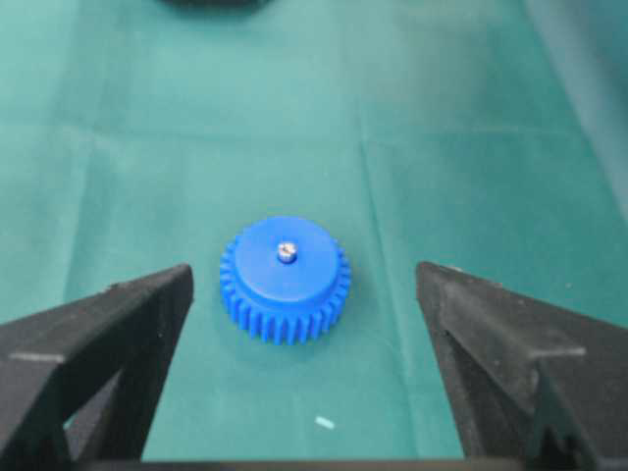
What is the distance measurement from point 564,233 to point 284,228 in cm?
23.9

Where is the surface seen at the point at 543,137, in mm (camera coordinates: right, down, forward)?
(217, -100, 593)

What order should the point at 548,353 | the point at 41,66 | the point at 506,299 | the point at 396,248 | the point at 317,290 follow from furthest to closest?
the point at 41,66, the point at 396,248, the point at 317,290, the point at 506,299, the point at 548,353

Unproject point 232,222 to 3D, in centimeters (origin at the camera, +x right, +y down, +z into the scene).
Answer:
(-6.1, -1.8, 49.8)

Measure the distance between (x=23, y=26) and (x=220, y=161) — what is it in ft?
0.862

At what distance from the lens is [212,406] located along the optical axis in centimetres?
40.8

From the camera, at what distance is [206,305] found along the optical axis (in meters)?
0.452

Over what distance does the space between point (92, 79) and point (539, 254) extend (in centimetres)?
41.9

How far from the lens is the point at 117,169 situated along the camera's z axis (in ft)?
1.706

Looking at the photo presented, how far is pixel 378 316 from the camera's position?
460 millimetres

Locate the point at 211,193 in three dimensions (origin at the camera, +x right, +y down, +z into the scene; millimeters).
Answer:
(-79, -41, 513)

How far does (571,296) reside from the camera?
487 millimetres

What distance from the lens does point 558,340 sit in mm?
93

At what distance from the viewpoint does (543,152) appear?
581mm

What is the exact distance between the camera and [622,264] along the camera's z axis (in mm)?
511

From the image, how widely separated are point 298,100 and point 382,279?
8.10 inches

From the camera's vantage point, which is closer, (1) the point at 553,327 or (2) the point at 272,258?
(1) the point at 553,327

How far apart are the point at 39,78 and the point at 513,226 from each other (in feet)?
1.432

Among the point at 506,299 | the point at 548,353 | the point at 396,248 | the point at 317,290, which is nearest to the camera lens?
the point at 548,353

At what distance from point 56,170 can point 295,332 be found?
242 millimetres

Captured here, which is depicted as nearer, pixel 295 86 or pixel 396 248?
pixel 396 248

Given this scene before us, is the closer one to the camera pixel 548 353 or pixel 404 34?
pixel 548 353

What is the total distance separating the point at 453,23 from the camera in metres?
0.693
